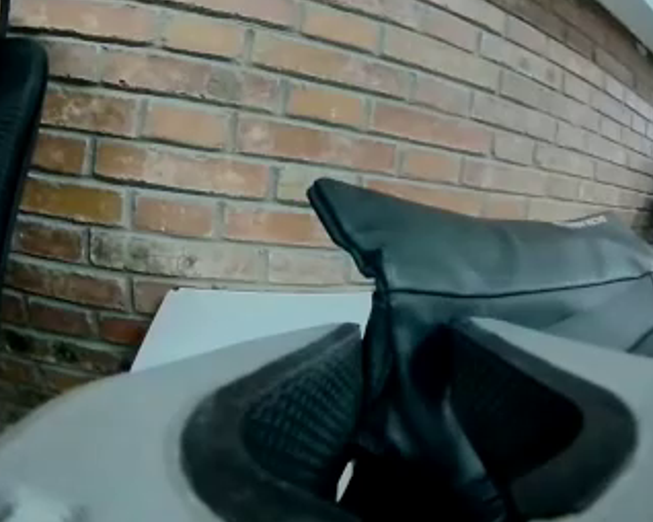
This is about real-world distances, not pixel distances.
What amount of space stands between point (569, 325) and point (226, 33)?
1.495ft

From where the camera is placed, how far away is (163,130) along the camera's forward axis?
1.193 ft

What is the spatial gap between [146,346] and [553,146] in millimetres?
739

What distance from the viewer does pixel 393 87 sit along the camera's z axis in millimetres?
394

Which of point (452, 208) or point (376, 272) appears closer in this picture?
point (376, 272)

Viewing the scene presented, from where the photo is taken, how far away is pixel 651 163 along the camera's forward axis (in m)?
0.609

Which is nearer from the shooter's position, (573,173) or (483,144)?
(483,144)

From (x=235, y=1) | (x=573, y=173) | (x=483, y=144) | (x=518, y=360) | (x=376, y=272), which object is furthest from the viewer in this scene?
(x=573, y=173)

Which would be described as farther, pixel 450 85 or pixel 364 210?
pixel 450 85

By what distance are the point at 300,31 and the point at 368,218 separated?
0.371m

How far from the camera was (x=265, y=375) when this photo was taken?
0.078m

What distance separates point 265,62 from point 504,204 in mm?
475

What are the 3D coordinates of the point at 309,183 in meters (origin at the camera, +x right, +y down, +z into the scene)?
(-0.026, -0.104, 0.424)

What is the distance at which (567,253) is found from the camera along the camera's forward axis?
13.1 cm

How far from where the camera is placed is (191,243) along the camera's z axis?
422 mm

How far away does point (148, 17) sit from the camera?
0.306 m

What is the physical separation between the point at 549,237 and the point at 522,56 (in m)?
0.514

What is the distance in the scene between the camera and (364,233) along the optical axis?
110 mm

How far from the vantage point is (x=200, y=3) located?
0.310 metres

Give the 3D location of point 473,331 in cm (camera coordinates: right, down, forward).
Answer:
(4.5, 2.4, 9.3)

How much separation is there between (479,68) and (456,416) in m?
0.524

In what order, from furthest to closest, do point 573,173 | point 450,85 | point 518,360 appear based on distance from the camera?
point 573,173, point 450,85, point 518,360

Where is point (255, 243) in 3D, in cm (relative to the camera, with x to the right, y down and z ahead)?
(-9.7, -2.2, 43.9)
